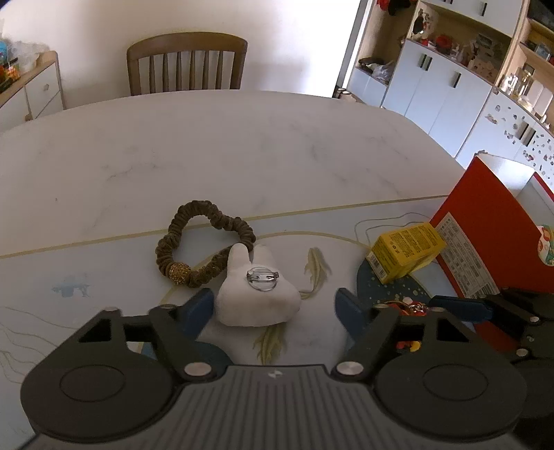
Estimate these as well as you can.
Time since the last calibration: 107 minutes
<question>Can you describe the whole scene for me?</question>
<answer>A black gripper reaches over a pale table that holds a few small items, including a dark twisted band and a rounded whitish object with a metallic piece on it. A red box stands at the right side, and a wooden chair is at the far edge of the table. White cabinets and shelves can be seen in the background.</answer>
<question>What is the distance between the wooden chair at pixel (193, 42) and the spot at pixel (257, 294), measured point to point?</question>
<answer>961 mm</answer>
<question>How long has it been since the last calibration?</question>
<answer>It has been 107 minutes since the last calibration.</answer>
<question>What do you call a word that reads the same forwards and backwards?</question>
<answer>It is called a palindrome.</answer>
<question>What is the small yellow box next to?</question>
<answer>The large red box</answer>
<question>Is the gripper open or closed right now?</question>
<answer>The gripper is open.</answer>
